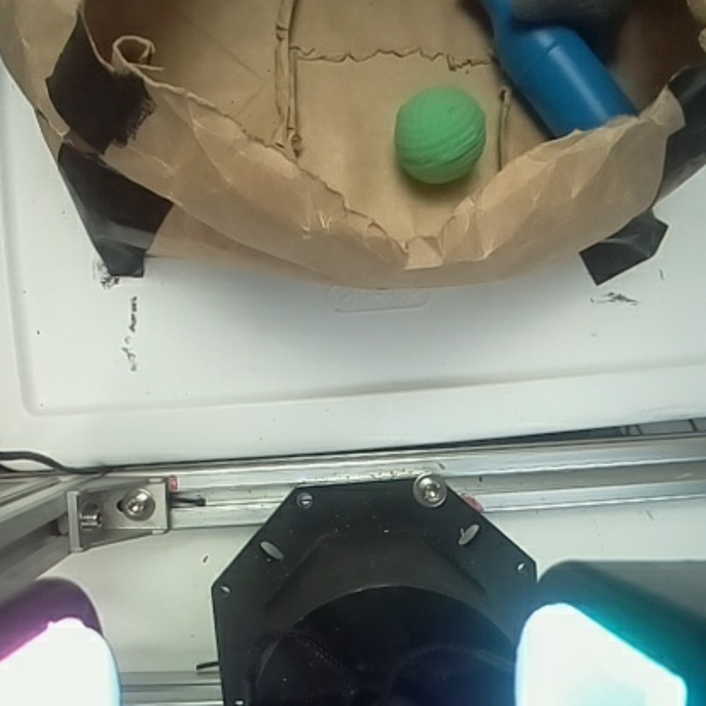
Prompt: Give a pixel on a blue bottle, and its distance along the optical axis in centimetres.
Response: (x=555, y=70), 23.8 cm

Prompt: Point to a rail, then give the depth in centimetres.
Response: (x=237, y=497), 29.0 cm

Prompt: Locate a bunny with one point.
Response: I don't see a bunny.

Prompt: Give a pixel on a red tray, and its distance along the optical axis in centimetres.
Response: No red tray in view, so I can't say.

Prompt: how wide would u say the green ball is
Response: Probably around 4.0 cm.

